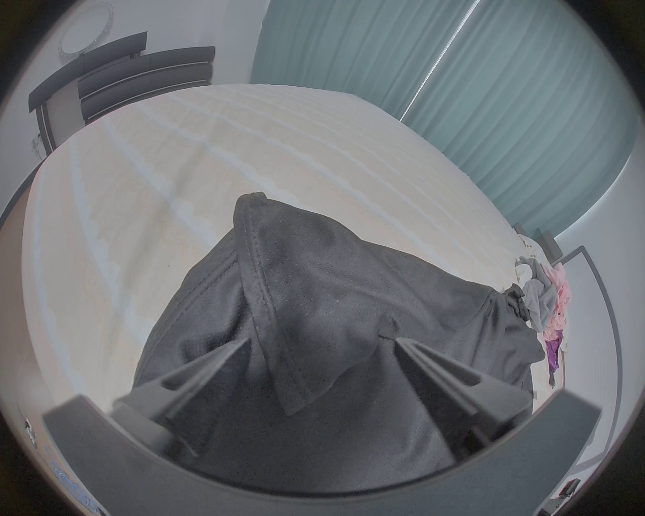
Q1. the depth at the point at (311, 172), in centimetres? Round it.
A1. 19 cm

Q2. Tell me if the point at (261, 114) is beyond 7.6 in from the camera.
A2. yep

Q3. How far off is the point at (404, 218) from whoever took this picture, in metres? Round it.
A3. 0.21 m

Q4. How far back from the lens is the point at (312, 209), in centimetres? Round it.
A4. 16 cm

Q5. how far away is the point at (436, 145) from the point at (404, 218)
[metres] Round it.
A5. 1.35 m

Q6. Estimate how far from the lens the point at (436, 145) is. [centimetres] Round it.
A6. 101 cm

